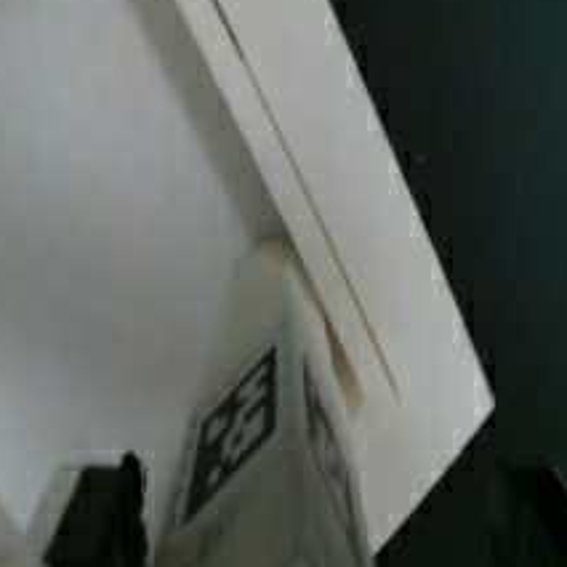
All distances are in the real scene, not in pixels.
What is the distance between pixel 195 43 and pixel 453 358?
0.092 m

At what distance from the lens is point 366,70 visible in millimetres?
131

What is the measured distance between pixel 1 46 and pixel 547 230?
17.7 centimetres

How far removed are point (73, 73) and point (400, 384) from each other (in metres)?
0.111

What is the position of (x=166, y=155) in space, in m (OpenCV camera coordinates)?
(-0.037, -0.023, 0.133)

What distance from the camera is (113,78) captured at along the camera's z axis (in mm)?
128

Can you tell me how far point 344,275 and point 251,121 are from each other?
0.034m

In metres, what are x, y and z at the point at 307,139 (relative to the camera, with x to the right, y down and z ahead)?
(0.006, -0.021, 0.108)

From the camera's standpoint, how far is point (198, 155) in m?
0.133

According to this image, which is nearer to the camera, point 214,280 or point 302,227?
point 302,227

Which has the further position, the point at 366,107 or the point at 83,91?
the point at 83,91

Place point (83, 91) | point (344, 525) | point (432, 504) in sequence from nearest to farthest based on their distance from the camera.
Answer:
1. point (344, 525)
2. point (83, 91)
3. point (432, 504)

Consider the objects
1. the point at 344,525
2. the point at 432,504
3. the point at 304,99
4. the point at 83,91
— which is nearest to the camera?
the point at 344,525

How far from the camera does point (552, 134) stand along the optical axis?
13.7 cm

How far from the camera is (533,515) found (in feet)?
0.234

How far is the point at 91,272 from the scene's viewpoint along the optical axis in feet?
0.457

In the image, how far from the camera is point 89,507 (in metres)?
0.073

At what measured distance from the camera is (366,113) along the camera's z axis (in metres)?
0.107

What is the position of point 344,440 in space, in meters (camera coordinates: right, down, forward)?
(0.015, 0.022, 0.104)

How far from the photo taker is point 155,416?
5.91 inches

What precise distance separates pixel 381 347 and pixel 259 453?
57 mm

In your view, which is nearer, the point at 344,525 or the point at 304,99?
the point at 344,525

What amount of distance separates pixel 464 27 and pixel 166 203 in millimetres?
99
